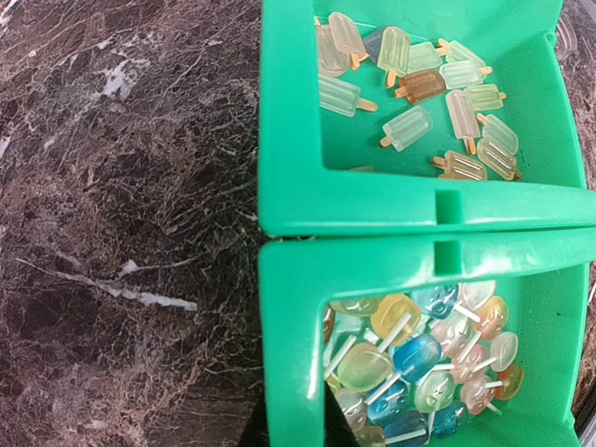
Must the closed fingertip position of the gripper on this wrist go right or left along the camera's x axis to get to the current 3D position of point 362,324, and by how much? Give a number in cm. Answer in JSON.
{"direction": "right", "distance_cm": 2.7}

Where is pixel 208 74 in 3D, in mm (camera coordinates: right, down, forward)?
(-49, -89, 172)

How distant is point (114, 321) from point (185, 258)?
54 mm

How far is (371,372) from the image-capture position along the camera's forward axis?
124mm

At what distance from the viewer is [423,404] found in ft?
0.423

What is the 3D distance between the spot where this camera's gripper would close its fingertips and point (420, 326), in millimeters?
67

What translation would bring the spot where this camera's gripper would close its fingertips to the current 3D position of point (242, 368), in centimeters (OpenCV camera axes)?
(-2.8, 2.2, 6.5)

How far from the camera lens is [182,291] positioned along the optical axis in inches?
6.18

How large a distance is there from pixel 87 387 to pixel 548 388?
0.258m

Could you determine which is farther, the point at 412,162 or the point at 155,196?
the point at 155,196

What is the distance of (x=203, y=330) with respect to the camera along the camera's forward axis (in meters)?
0.156

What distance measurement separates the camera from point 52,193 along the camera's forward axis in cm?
14.9

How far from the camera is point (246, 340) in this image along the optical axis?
16.0 cm

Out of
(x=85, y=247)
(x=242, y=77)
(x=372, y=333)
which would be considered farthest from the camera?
(x=242, y=77)

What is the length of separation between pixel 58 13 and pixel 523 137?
32.5 centimetres

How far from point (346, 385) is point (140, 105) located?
0.181 meters

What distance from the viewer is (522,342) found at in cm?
13.8

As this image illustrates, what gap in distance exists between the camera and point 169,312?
154 millimetres

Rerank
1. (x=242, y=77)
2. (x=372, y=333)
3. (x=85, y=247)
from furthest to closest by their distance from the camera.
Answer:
(x=242, y=77) > (x=85, y=247) > (x=372, y=333)

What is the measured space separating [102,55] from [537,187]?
0.753ft

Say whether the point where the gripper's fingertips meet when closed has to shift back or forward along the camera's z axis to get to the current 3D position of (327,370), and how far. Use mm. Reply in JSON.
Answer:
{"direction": "forward", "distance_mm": 29}

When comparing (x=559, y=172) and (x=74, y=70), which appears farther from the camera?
(x=74, y=70)

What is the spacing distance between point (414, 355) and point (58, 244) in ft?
0.630

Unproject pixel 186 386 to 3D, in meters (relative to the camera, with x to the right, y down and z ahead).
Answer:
(-0.056, 0.087, 0.151)

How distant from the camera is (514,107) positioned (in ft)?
0.478

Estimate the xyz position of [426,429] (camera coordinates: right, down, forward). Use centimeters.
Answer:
(6.8, 10.2, 12.6)
